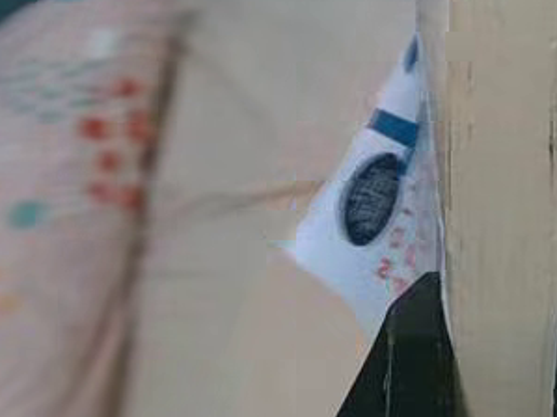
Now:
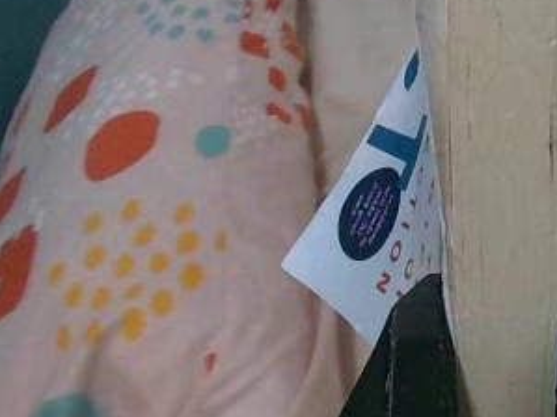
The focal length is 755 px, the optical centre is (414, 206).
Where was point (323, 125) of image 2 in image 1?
[152, 204]
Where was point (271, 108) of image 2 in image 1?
[90, 189]
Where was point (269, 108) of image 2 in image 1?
[88, 189]
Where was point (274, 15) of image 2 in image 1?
[123, 102]
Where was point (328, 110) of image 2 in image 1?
[161, 191]
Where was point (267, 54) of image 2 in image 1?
[102, 139]
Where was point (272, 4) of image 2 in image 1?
[125, 91]
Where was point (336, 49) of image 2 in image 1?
[179, 135]
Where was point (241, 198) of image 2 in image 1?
[36, 267]
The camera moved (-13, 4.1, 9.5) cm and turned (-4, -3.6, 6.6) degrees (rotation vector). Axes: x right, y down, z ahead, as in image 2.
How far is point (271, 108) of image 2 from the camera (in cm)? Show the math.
In image 1: (90, 189)
Lens distortion: small
Corrected for the turn = (90, 189) rotated by (4, 3.6, -6.6) degrees = (141, 171)
Disparity in x = 141 − 271 = -130 px
Pixels from centre = 141 − 414 = -273 px
Depth = (focal length × move right − pixels from centre × move ahead) ÷ disparity = (755 × (-13) − (-273) × 9.5) ÷ (-130) = (-9815 − (-2593.5)) ÷ (-130) = -7221.5 ÷ (-130) = 55.5 cm
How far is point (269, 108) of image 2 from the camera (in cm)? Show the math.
In image 1: (88, 189)
Lens distortion: small
Corrected for the turn = (88, 189) rotated by (4, 3.6, -6.6) degrees = (139, 171)
Disparity in x = 139 − 269 = -130 px
Pixels from centre = 139 − 414 = -275 px
Depth = (focal length × move right − pixels from centre × move ahead) ÷ disparity = (755 × (-13) − (-275) × 9.5) ÷ (-130) = (-9815 − (-2612.5)) ÷ (-130) = -7202.5 ÷ (-130) = 55.4 cm
